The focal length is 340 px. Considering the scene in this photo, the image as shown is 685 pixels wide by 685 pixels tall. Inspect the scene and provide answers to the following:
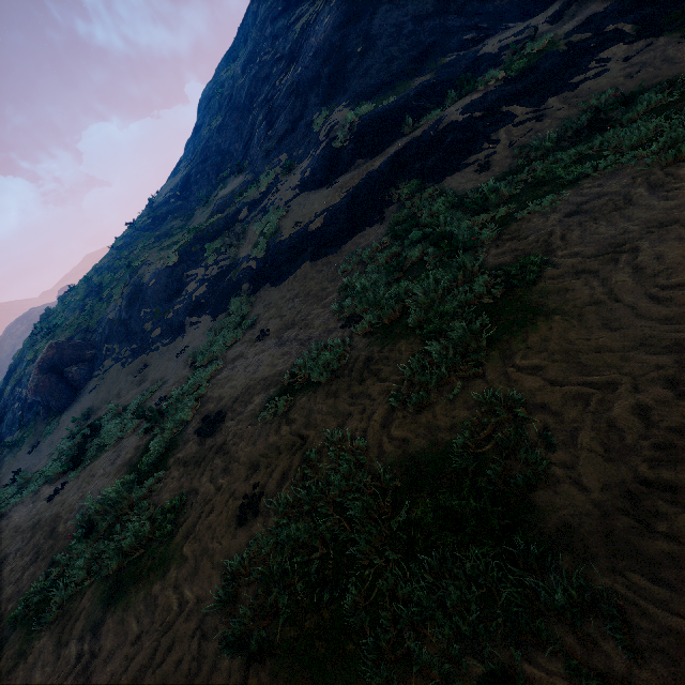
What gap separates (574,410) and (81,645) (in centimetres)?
542

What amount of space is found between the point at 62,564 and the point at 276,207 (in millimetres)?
13102

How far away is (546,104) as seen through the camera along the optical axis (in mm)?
8672

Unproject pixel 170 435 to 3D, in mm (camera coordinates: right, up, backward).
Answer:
(-3558, -1918, -7094)

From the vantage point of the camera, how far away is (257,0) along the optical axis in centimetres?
3081

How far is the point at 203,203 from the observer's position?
2369 centimetres

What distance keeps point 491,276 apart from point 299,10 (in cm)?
2944

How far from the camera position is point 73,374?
17.2 m

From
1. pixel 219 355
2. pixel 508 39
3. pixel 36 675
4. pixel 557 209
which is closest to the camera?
pixel 36 675

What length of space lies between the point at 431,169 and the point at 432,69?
605 centimetres

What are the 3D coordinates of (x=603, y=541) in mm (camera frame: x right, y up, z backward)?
(1451, -1106, -1907)

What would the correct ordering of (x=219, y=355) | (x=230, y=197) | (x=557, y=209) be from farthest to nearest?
(x=230, y=197)
(x=219, y=355)
(x=557, y=209)

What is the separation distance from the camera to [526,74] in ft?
30.7

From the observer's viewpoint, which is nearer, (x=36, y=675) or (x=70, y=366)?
(x=36, y=675)

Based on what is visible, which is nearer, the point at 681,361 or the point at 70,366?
the point at 681,361

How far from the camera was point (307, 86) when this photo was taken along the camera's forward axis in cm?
1688

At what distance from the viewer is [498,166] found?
8.36 m

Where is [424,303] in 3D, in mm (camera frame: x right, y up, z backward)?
(1163, 555, -4863)

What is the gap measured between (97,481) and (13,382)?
75.5 feet

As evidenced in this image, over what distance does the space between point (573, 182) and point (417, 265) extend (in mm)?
2846

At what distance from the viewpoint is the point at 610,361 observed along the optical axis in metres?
2.74

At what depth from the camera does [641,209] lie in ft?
13.5

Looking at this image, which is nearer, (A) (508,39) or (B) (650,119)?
(B) (650,119)
